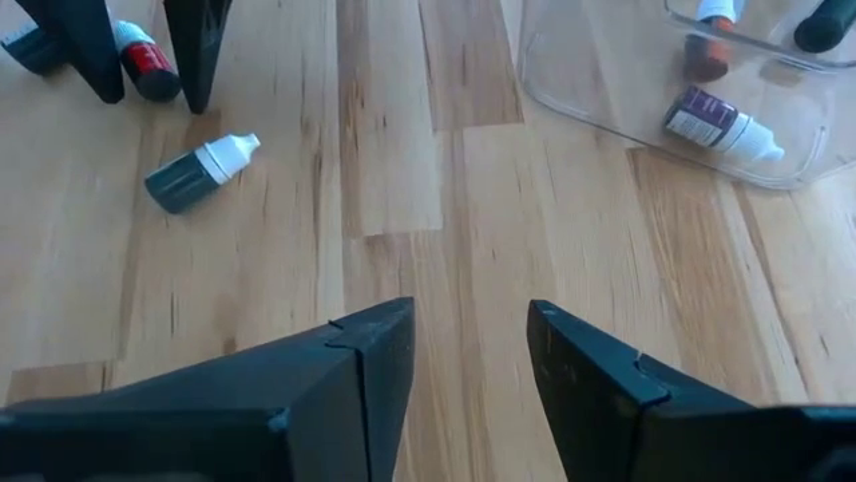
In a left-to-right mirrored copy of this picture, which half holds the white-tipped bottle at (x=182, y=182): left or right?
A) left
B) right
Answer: B
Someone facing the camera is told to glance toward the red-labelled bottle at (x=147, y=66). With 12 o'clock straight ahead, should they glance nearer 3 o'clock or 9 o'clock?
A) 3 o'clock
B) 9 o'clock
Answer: A
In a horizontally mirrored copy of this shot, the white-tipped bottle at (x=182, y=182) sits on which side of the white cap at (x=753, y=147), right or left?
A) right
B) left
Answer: A
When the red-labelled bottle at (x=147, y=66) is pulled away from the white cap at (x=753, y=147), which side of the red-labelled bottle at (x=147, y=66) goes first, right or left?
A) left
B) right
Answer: A
